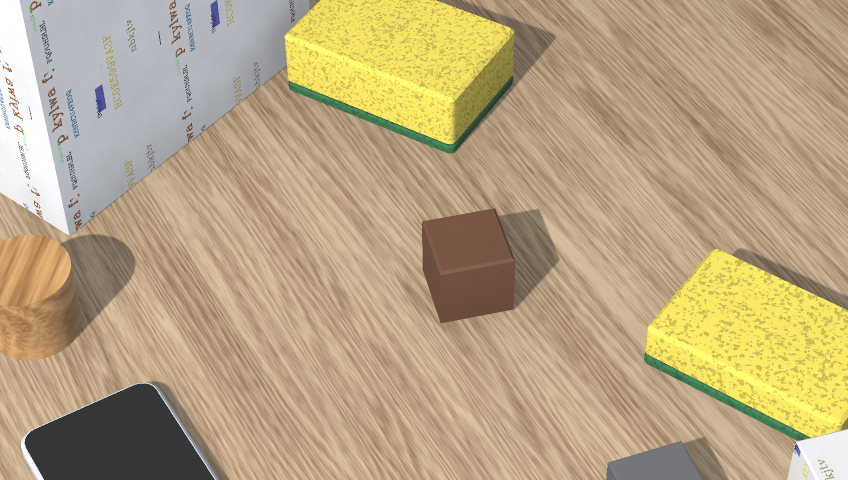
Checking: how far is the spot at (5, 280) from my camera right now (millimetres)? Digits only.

908

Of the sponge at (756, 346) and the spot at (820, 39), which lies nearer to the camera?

sponge at (756, 346)

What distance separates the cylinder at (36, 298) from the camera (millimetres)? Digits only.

899

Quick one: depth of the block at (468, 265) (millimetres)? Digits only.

915

